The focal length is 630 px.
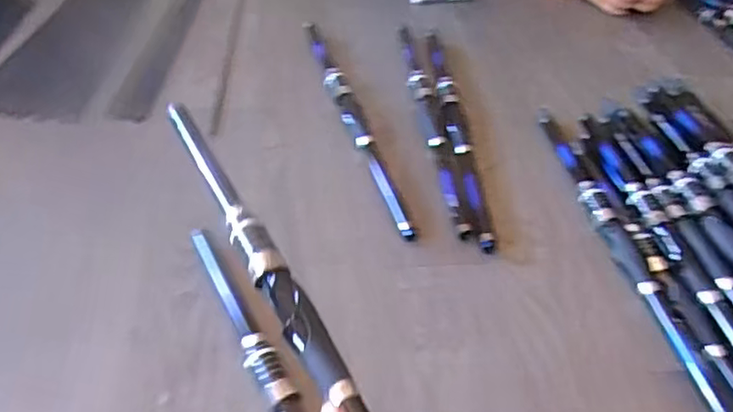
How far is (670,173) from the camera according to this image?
0.80m

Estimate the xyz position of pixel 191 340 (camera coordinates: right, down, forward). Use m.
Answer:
(-0.167, 0.128, 0.602)

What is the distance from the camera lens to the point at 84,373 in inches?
22.10

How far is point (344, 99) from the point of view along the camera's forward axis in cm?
91.1

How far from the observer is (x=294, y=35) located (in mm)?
1081

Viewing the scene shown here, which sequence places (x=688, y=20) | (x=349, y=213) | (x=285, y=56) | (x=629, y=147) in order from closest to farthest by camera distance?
(x=349, y=213) < (x=629, y=147) < (x=285, y=56) < (x=688, y=20)

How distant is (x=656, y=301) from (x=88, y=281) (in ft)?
1.95

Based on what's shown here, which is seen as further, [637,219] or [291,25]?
[291,25]

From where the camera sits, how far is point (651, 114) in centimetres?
89.6

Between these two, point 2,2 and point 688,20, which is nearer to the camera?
point 2,2

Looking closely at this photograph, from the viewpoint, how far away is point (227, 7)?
3.651 feet

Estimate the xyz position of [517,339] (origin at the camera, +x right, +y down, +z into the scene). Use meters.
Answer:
(0.153, 0.136, 0.645)

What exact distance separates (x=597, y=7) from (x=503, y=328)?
868 mm

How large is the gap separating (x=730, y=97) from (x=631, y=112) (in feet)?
1.00

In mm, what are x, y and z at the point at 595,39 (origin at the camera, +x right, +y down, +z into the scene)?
(435, -316, 1199)

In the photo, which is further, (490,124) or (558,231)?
(490,124)

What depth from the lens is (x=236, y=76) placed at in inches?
38.05

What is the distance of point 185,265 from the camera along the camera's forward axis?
2.212 ft

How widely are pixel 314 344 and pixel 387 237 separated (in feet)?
1.02

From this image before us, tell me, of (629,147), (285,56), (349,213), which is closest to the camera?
(349,213)

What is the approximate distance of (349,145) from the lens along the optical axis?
84.5 centimetres

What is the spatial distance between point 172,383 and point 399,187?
0.36 meters

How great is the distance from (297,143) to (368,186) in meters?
0.13
